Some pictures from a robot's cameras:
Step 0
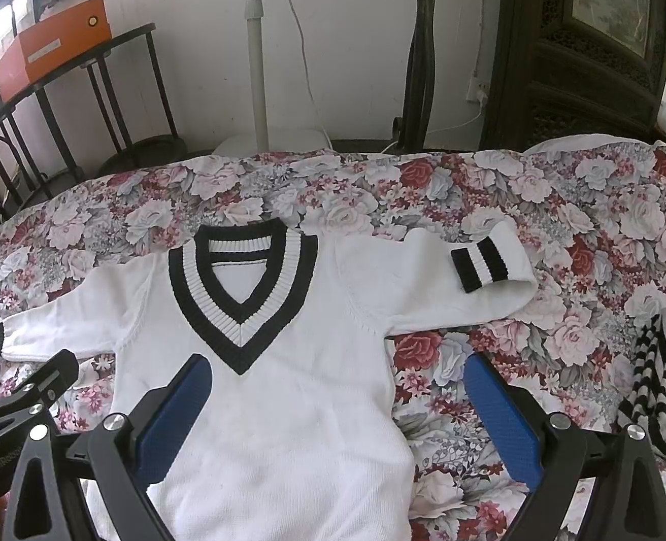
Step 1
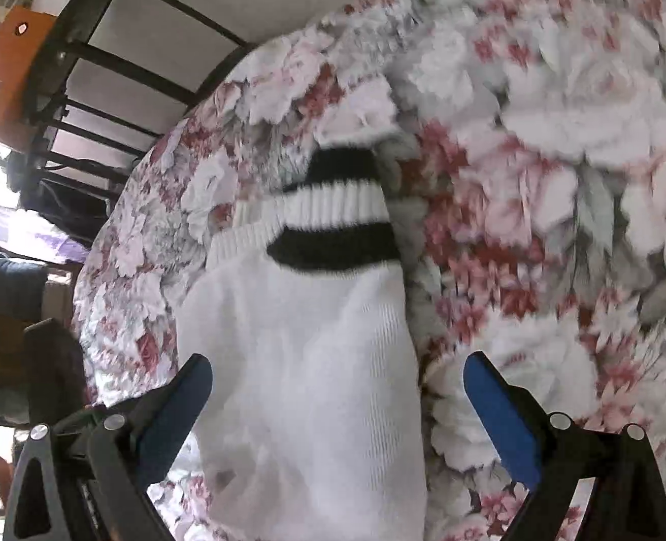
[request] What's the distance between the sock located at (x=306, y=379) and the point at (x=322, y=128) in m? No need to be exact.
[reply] 0.17
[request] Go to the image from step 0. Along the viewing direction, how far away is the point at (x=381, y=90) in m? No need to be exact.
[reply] 0.80
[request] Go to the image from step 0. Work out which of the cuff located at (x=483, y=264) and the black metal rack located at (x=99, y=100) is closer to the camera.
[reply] cuff
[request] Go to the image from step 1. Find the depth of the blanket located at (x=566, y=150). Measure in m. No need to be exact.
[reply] 0.12
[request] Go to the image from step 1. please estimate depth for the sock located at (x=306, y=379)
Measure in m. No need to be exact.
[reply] 0.17
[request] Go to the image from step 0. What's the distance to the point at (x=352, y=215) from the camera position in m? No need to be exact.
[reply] 0.46
